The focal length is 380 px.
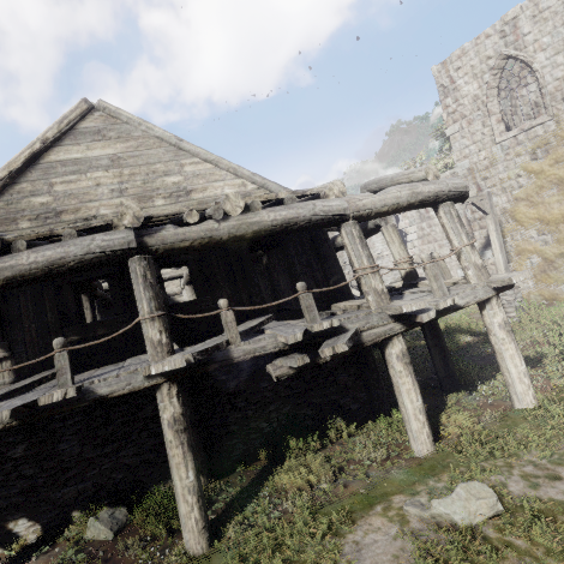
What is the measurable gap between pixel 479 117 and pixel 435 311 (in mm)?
14133

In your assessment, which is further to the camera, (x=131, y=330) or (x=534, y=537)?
(x=131, y=330)

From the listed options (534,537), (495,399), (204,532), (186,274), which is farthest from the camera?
(186,274)

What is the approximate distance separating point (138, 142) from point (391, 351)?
7.37 metres

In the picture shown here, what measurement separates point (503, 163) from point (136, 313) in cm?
1624

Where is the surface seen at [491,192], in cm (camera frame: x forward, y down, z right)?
(1768, -387, 895)

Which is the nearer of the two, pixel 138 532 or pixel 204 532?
pixel 204 532

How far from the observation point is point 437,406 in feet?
31.6

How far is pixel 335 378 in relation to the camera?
9.33m

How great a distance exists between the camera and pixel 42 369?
729 centimetres

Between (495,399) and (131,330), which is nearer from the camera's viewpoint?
(131,330)

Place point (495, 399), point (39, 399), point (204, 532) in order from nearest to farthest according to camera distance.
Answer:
point (39, 399)
point (204, 532)
point (495, 399)

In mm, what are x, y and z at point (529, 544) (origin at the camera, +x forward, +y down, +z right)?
(4475, 2869, 2676)

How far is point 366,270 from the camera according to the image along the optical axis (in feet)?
25.0

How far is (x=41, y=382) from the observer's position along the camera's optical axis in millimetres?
6331

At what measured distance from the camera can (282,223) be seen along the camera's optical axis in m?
7.28

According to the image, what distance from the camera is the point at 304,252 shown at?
972cm

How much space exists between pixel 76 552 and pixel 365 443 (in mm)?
5737

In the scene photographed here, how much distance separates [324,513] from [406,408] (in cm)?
251

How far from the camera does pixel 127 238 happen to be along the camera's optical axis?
20.1 feet

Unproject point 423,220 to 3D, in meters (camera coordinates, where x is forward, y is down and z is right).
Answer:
(22.31, -3.44, 7.71)

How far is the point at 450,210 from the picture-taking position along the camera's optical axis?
28.1 feet

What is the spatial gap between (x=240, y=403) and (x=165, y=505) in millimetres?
2571
